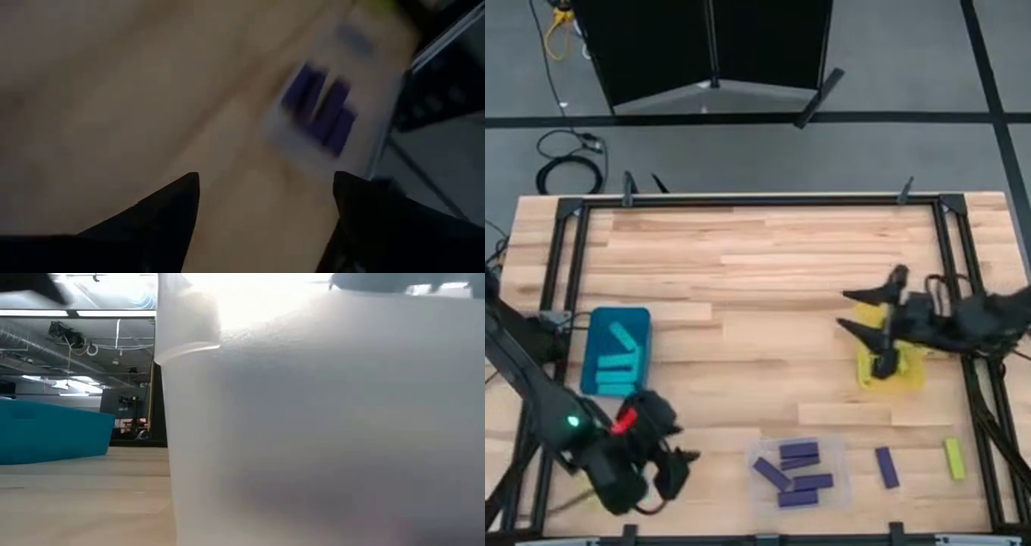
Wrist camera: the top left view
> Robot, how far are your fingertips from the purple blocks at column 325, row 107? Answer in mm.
Close to 260 millimetres.
